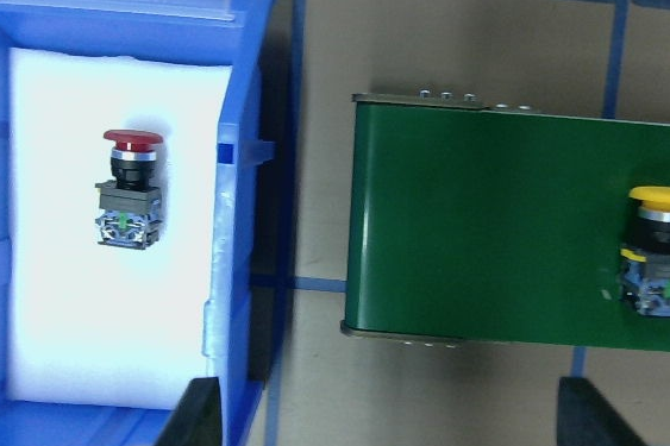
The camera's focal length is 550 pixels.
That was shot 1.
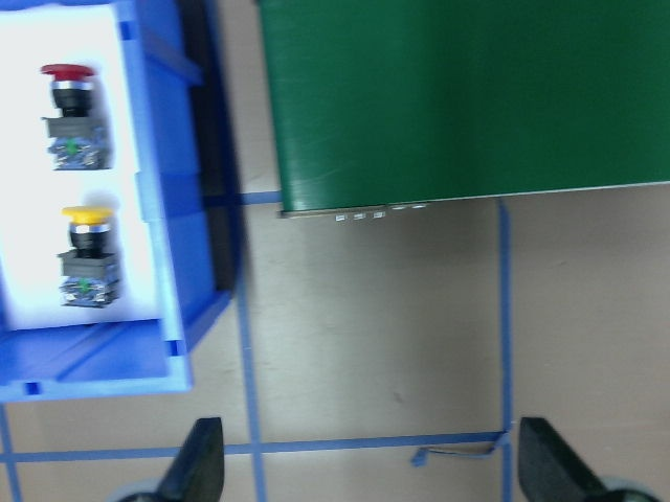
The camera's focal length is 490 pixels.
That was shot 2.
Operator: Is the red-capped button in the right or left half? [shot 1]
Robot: Left
